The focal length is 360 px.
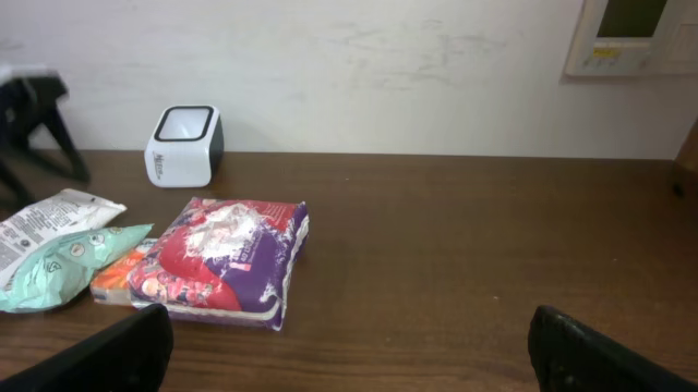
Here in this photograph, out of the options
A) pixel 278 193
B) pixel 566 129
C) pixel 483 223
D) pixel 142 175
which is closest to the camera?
pixel 483 223

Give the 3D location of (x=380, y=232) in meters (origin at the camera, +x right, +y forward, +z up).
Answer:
(0.041, 0.422, -0.045)

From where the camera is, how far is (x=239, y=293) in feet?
0.880

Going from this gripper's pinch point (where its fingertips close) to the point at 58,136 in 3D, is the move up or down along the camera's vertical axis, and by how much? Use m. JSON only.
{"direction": "up", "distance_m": 0.088}

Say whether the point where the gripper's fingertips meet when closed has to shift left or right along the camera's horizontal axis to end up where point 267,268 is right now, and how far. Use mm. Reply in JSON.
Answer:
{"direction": "left", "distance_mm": 63}

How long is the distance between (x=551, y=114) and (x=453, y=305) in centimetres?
41.9

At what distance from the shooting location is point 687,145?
58.9 cm

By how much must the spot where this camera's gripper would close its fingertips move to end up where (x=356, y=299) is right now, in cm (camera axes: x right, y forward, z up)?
(1.0, 23.3, -6.3)

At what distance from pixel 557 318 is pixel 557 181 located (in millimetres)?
535

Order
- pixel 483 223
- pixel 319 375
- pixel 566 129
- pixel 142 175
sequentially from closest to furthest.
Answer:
pixel 319 375 → pixel 483 223 → pixel 142 175 → pixel 566 129

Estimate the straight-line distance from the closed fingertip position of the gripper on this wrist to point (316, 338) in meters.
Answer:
0.215

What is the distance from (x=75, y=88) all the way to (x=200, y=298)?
0.528m

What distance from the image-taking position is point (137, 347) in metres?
0.081

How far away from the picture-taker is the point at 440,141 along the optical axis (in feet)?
1.996

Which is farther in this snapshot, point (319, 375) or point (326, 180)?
point (326, 180)

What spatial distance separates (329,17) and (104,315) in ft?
1.512

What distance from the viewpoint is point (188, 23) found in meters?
0.527

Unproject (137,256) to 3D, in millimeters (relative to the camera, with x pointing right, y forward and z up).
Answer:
(-198, 334, -59)

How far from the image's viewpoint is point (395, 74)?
553 millimetres

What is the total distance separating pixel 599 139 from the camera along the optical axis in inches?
23.48

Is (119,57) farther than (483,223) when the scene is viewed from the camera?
Yes

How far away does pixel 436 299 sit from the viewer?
0.328 m

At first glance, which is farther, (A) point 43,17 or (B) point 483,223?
(A) point 43,17

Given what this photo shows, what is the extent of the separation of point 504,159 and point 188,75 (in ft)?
1.786

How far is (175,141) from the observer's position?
497 millimetres

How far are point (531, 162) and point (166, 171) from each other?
0.578 meters

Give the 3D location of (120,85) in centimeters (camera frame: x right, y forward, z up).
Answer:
(-37.1, 57.7, 18.0)
